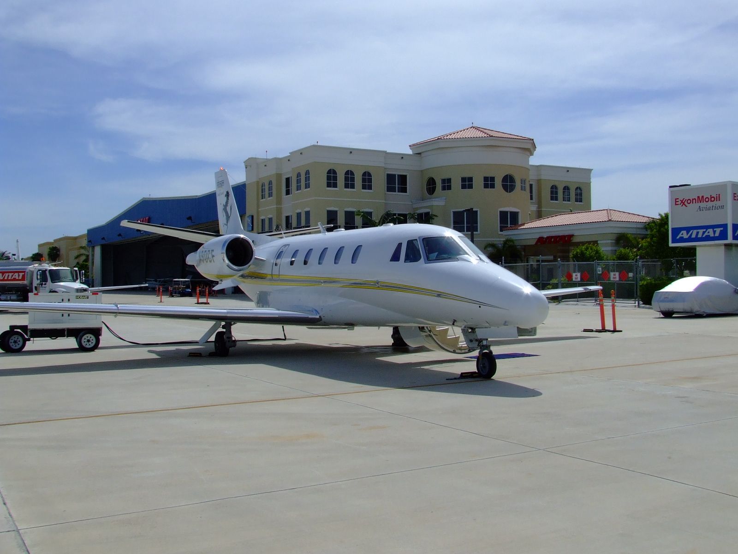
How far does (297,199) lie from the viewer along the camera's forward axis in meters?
54.1

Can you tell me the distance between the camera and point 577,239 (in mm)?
48562

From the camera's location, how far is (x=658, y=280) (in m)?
31.5

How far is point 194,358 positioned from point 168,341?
4.70 metres

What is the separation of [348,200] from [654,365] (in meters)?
41.9

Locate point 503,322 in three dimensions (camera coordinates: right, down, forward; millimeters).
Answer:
(2040, 680, 10094)

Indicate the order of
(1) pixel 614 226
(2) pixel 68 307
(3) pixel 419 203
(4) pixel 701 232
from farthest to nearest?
(3) pixel 419 203 > (1) pixel 614 226 > (4) pixel 701 232 > (2) pixel 68 307

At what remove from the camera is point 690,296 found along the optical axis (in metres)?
24.0

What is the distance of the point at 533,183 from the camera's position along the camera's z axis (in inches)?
2431

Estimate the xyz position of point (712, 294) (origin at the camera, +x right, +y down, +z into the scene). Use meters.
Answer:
(12.40, 0.64, 24.08)

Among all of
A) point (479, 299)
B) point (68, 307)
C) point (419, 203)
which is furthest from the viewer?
point (419, 203)

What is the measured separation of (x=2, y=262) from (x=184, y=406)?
3939 cm

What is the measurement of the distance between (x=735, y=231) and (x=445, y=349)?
2016cm

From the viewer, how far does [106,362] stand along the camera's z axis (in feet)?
45.8

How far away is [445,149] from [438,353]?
40560 mm

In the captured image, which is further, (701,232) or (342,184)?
(342,184)

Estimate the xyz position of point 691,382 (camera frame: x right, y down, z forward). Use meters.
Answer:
(4.94, 1.62, 10.23)

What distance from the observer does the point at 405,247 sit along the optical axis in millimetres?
12375

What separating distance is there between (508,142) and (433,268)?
43.5 meters

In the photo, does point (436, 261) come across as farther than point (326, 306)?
No

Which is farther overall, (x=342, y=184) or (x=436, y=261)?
(x=342, y=184)

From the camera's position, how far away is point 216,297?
5238cm

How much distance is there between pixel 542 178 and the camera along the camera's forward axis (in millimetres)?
61781
